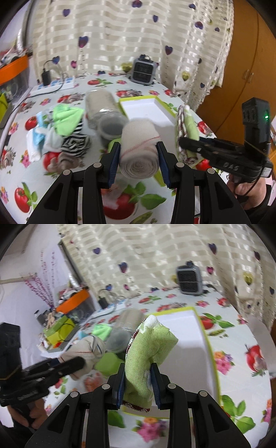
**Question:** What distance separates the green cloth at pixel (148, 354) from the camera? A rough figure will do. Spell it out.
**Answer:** one hundred seven millimetres

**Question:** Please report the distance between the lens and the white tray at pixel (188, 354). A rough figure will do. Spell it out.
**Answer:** two hundred nine millimetres

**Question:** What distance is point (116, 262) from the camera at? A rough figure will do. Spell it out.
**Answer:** four hundred seventy-four millimetres

